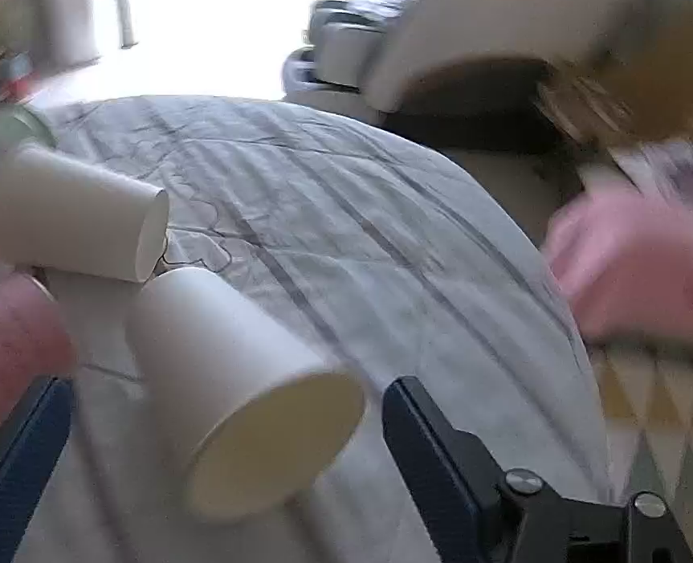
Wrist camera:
### Which is at less depth: the spot at pixel (120, 283) or the white paper cup located at (73, 220)? Not visible? Then just say "unknown".
the white paper cup located at (73, 220)

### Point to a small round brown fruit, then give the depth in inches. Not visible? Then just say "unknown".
unknown

